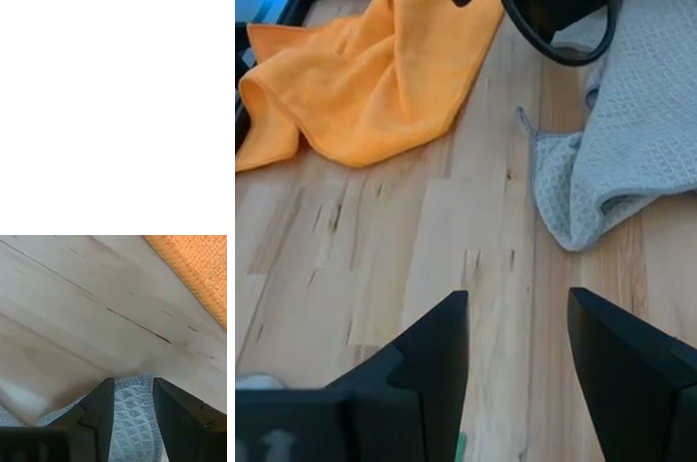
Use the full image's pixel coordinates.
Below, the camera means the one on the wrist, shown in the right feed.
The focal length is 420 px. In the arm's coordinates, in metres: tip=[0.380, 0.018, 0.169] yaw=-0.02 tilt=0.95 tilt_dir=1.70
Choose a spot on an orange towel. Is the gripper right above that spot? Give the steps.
Orange towel: at (371, 84)
Where the gripper would land: (557, 422)
Gap right in the picture ~ -0.158 m
Gap up in the picture ~ 0.334 m
Picture right, in the arm's axes = (cos(yaw), sin(yaw)) = (cos(-0.02), sin(-0.02)) = (1.000, -0.020)
Picture up, in the arm's axes = (-sin(yaw), cos(yaw)) = (0.020, 1.000)
Move = gap right * picture right + gap up * picture up = -0.158 * (1.000, -0.020) + 0.334 * (0.020, 1.000) = (-0.151, 0.337) m
Target = tip + move = (0.380, 0.018) + (-0.151, 0.337) = (0.229, 0.355) m
Distance to move = sqrt((-0.151)**2 + 0.337**2) = 0.369 m
Lined up (within 0.02 m)? 0.369 >= 0.02, so no
